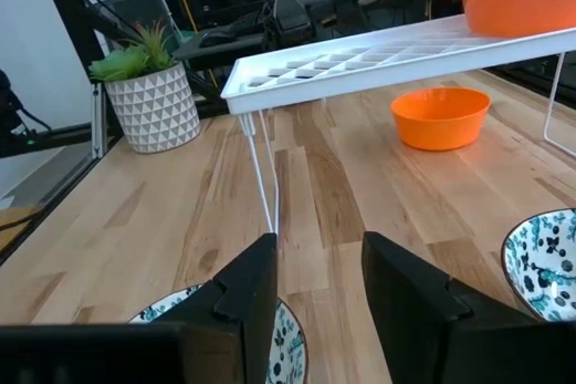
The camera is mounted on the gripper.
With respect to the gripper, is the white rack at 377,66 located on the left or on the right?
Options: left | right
right

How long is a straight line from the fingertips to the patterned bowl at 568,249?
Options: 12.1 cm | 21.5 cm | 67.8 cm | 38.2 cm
21.5 cm

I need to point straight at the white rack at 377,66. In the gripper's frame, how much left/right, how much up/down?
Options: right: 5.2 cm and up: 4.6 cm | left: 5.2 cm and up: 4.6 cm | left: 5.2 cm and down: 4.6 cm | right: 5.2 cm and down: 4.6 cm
right: 5.2 cm and up: 4.6 cm

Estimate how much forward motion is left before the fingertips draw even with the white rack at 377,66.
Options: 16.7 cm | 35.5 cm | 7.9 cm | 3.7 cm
16.7 cm

